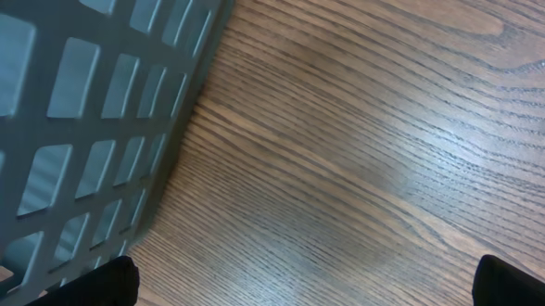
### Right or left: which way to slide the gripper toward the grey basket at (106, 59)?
That's left.

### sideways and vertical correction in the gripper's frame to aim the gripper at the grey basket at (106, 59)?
Go 6.8 cm left and 6.0 cm up.

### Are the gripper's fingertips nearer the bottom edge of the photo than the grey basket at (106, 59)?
Yes.

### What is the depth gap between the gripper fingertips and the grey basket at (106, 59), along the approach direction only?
4.2 cm ahead.

